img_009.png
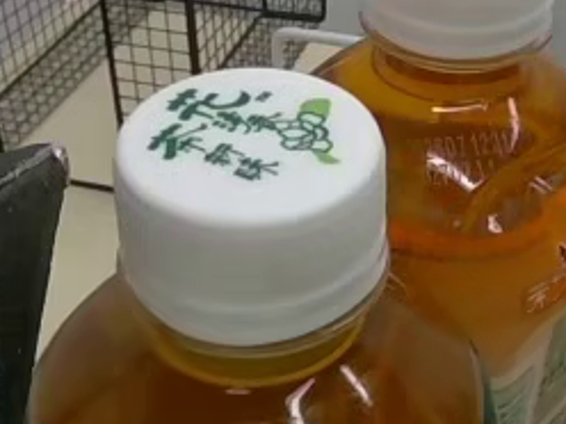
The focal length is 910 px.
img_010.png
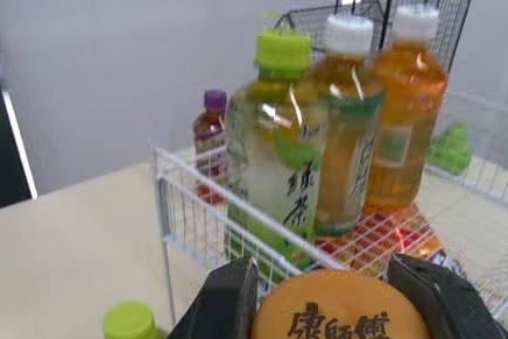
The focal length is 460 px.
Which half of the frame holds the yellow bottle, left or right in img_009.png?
right
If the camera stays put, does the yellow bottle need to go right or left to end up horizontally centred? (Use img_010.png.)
left
